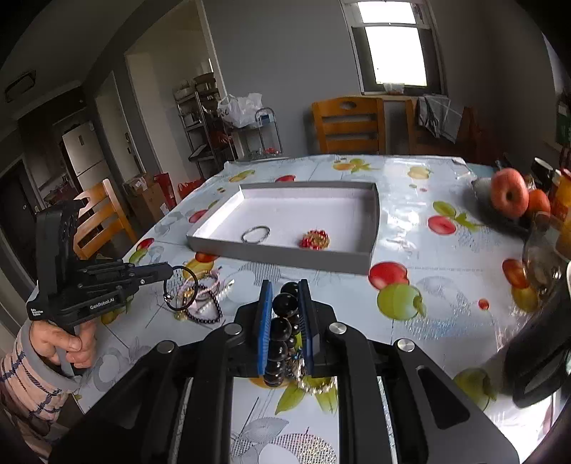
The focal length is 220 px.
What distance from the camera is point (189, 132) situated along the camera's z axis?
2.328 meters

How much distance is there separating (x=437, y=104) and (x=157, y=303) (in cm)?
130.5

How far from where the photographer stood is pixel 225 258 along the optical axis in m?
0.337

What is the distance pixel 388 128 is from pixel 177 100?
7.543ft

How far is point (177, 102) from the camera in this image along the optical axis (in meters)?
2.035

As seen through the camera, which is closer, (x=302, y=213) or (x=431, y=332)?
(x=431, y=332)

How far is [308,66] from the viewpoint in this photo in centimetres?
102.3

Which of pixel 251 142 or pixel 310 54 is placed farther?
pixel 251 142

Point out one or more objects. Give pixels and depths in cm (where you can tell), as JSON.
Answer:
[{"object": "red-and-gold ornament", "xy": [315, 239], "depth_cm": 31.0}, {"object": "thin black ring", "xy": [181, 287]}, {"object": "grey cardboard tray", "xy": [286, 255], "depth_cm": 28.0}, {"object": "glass", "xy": [542, 261]}, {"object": "black bead bracelet", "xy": [284, 321]}, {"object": "silver bangle", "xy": [255, 234]}]

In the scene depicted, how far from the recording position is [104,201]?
953 mm

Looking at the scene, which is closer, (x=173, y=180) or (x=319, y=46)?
(x=319, y=46)

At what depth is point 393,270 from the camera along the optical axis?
0.248 meters

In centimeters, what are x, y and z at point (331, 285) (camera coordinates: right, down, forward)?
(5.8, 6.1, 25.4)

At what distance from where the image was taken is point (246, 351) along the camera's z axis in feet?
0.222

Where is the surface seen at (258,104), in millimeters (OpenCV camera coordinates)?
(-144, -760, 1127)

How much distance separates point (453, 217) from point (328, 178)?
29.5cm

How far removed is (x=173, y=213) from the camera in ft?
1.759

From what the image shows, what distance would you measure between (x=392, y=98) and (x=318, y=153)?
0.606 m
